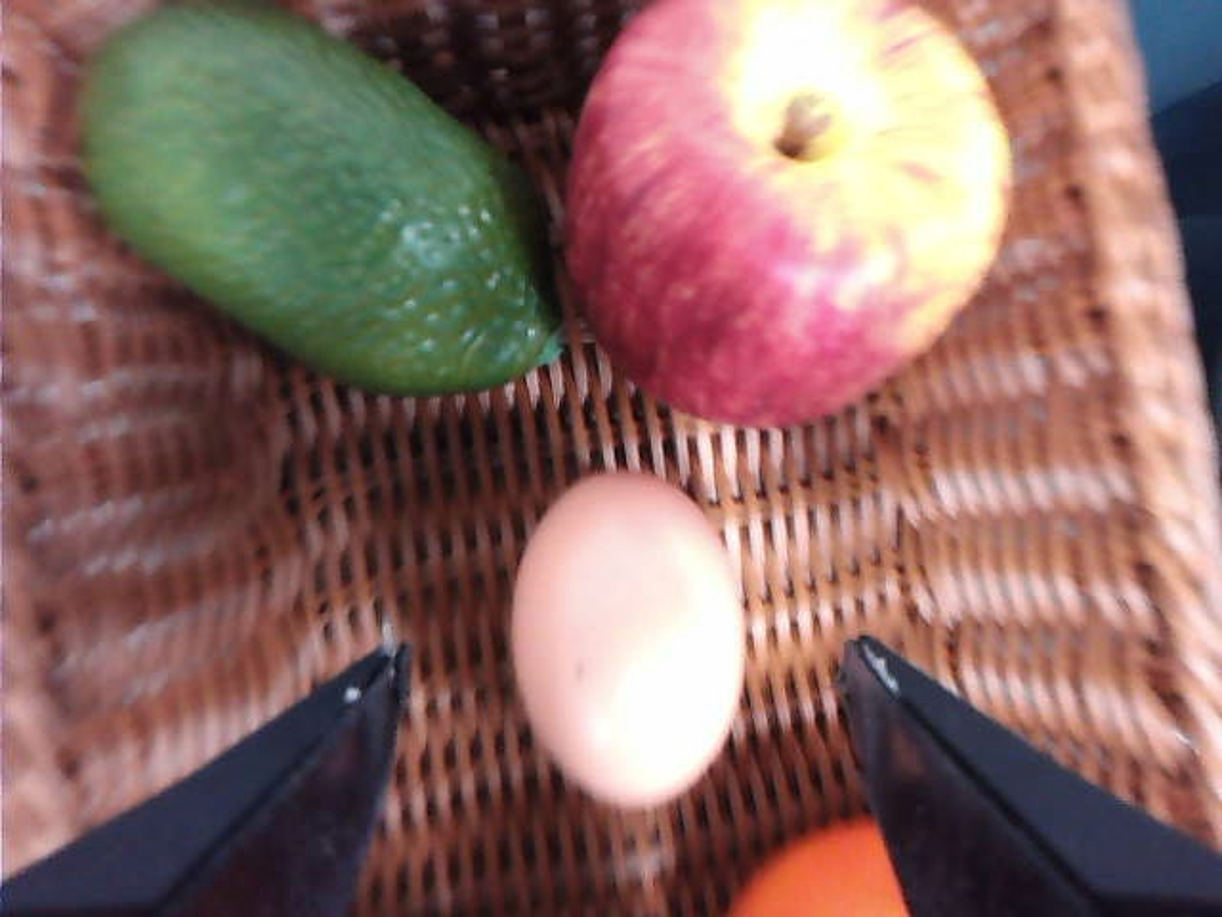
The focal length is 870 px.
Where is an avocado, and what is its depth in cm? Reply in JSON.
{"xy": [264, 161], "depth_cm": 12.8}
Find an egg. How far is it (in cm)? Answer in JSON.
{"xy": [631, 650], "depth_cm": 14.7}
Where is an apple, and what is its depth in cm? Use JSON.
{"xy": [787, 195], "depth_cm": 12.0}
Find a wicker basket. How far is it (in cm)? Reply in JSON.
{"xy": [222, 514], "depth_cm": 16.4}
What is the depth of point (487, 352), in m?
0.15
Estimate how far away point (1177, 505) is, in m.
0.15
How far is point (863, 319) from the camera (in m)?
0.13
